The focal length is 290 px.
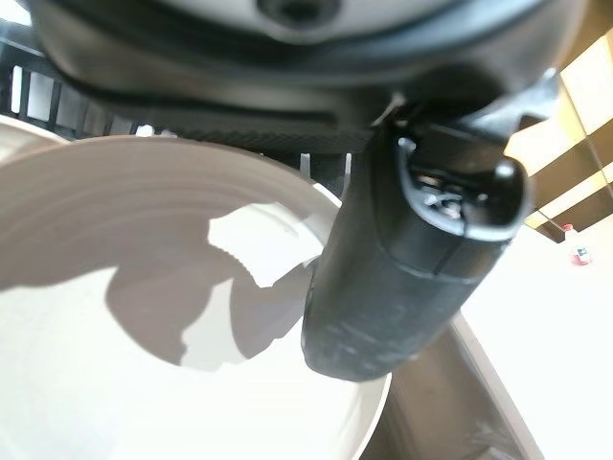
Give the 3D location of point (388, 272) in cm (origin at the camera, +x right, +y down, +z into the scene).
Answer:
(1.5, 0.7, 6.2)

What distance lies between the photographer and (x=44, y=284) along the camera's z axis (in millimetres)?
113

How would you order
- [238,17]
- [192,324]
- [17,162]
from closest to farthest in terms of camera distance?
1. [238,17]
2. [17,162]
3. [192,324]

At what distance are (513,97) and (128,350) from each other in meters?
0.153

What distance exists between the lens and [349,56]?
0.176 ft

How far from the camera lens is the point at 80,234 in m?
0.114

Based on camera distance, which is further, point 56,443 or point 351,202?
point 56,443

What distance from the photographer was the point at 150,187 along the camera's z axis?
11.7cm

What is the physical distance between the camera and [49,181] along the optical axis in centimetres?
10.0

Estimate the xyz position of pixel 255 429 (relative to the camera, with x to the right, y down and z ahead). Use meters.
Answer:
(-0.027, 0.080, 0.124)

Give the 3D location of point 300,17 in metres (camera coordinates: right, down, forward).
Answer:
(-0.003, -0.039, 0.051)

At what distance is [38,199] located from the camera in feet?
0.332

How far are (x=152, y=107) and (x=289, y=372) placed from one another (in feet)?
0.367

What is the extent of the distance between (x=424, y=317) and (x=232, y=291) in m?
0.091

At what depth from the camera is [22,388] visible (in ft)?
0.348

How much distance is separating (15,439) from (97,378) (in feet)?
0.101

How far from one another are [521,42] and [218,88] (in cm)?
5.6

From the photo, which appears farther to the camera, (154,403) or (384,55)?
(154,403)

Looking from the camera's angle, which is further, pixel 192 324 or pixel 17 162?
pixel 192 324

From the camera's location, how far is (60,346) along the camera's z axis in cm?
11.4

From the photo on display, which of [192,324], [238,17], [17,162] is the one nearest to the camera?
[238,17]

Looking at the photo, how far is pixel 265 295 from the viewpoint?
132mm

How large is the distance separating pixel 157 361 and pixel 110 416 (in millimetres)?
25
